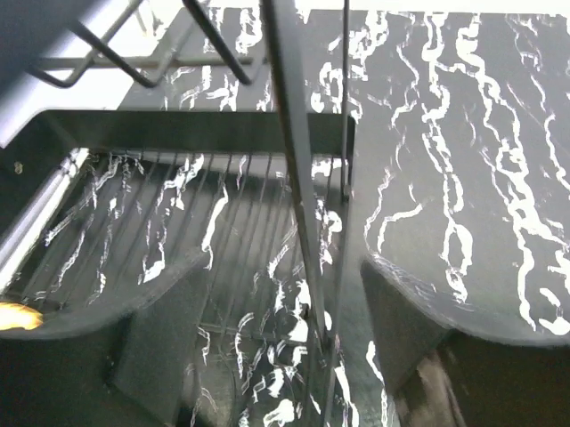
Input: Relative to the hand, does the rack at (84, 277) fall on the left or right?
Output: Left.
Input: How far forward until the jaws are level with the rack at (84, 277)? Round it.
Output: Around 0.05 m.
